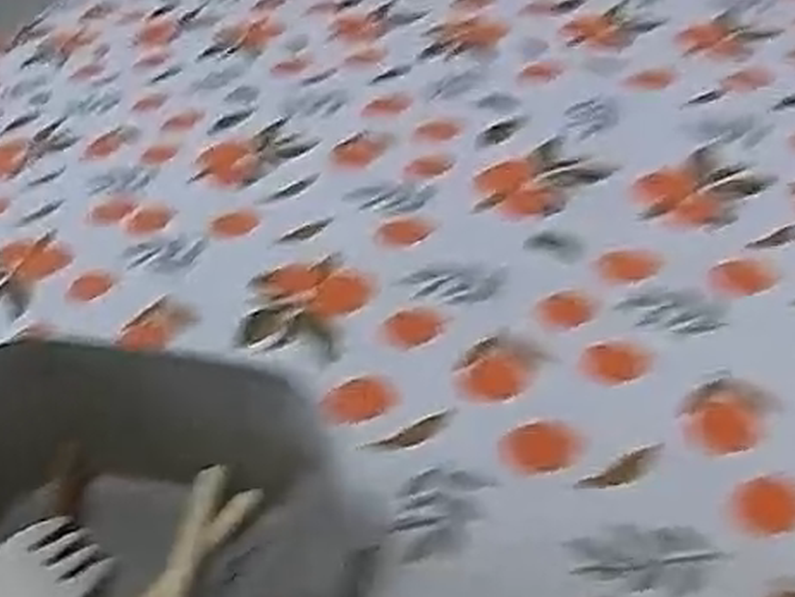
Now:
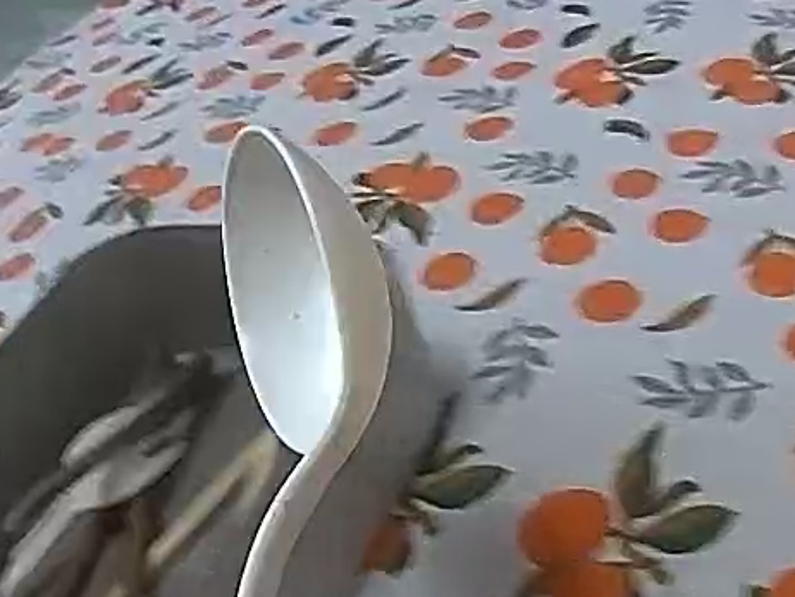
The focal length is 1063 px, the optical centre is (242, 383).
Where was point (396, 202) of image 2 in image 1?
[302, 311]
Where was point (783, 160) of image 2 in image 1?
[725, 294]
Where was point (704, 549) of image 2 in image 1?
out of view
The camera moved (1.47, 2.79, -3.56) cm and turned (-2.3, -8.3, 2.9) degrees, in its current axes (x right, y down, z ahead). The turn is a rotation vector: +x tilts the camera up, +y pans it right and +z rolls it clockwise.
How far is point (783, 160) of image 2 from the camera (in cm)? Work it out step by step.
Same point in image 1: (725, 294)
Lens distortion: too large to triangulate
Estimated depth: about 34.6 cm
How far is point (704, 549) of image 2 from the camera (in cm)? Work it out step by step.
Same point in image 1: out of view, so can't triangulate
Estimated depth: about 24.4 cm
